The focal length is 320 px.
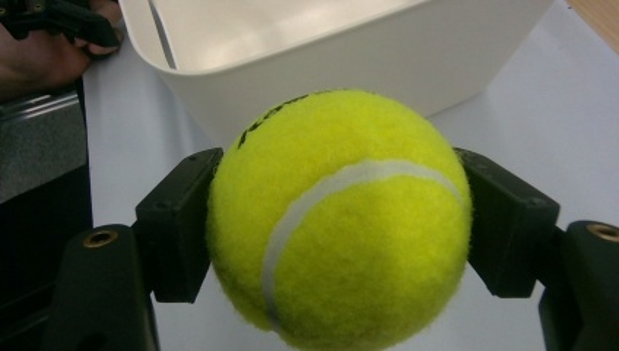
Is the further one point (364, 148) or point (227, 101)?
point (227, 101)

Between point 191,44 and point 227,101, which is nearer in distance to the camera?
point 227,101

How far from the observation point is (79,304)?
5.2 centimetres

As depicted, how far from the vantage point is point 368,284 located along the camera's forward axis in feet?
0.209

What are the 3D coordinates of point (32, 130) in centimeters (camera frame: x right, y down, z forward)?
(-100.5, -16.1, 114.6)

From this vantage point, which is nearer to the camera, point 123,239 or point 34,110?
point 123,239

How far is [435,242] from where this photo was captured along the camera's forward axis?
0.067 m

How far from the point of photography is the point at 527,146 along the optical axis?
0.874 ft

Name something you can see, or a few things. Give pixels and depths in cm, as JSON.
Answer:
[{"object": "yellow tennis ball", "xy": [339, 220], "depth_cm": 6.2}, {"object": "white bin", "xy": [351, 44], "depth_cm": 14.7}]

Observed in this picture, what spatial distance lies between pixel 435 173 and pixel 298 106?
0.115 feet

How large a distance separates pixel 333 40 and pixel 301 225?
10.5 cm

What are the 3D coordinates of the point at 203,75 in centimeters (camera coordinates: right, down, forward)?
(-4.5, -4.2, 13.4)

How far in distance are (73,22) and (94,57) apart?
13.9 cm

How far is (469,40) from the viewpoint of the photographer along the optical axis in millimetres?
186

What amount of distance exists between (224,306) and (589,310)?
0.226m

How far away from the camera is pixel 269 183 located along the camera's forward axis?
0.066 metres

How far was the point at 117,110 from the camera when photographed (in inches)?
12.50

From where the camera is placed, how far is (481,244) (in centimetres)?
8.4
